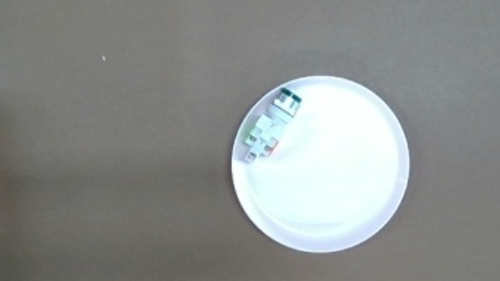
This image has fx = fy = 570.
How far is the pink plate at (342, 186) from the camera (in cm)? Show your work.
True size ≈ 18.4 cm
Edges: (232, 164), (409, 164)
Apparent size = 409 − 232 = 177 px
Distance = focal length × true size ÷ apparent size = 570 × 18.4 ÷ 177 = 59.3 cm
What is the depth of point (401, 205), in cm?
60.9
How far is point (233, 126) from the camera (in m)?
0.60
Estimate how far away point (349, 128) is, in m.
0.60
